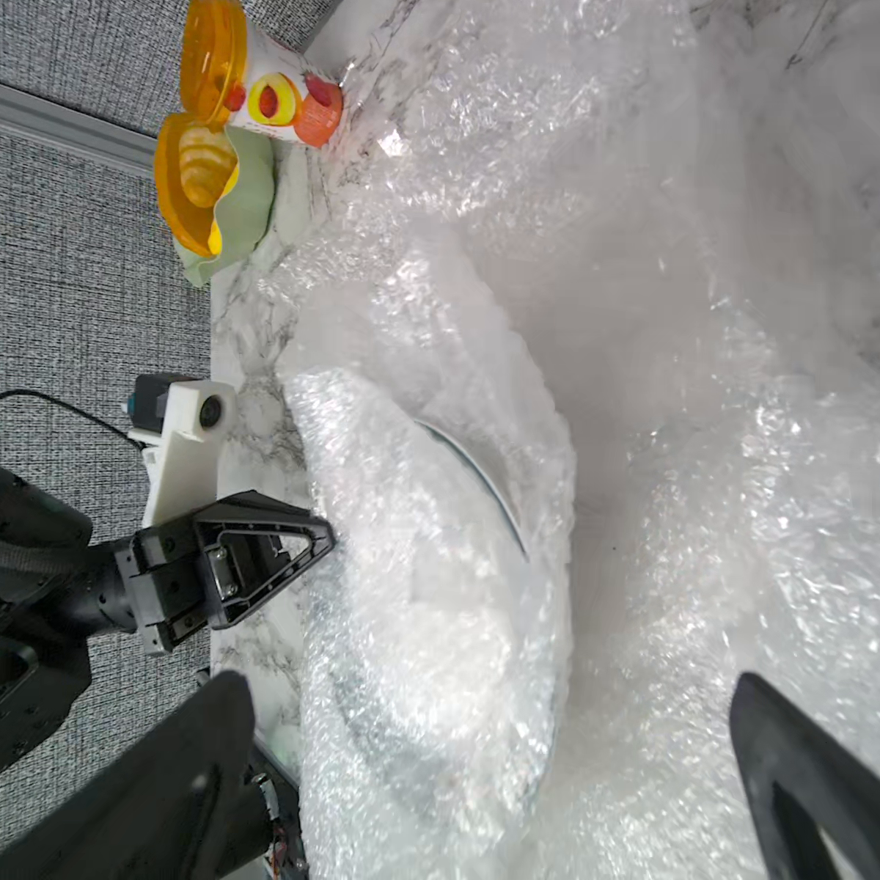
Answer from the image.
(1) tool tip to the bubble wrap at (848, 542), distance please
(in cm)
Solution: 15.1
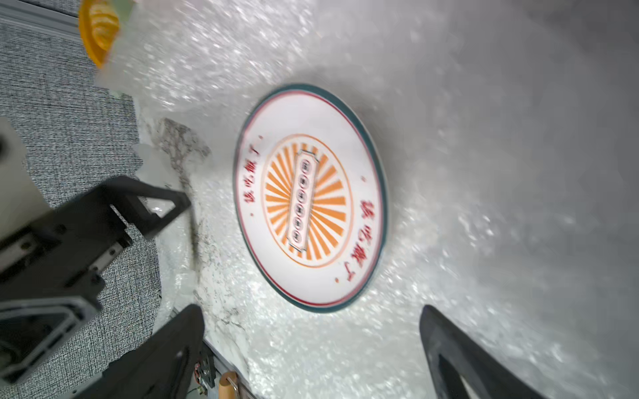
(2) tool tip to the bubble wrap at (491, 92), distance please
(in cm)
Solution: 13.3
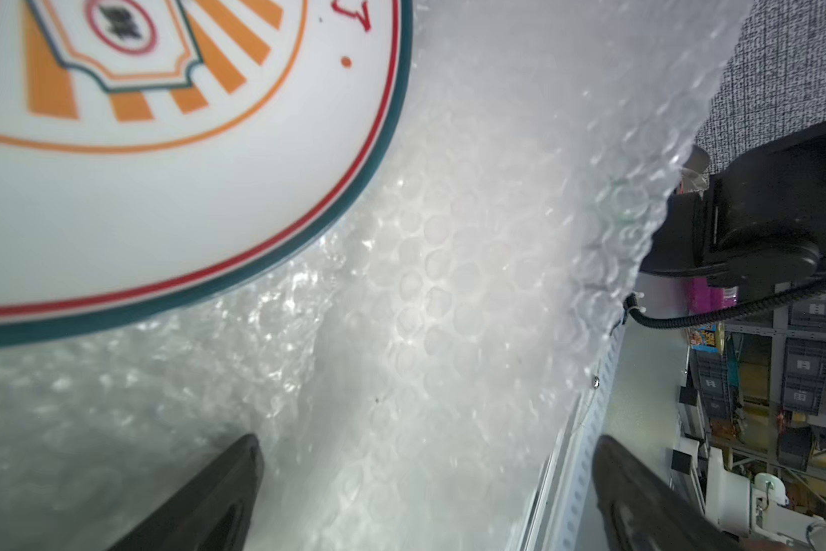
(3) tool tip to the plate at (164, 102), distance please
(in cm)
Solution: 10.2
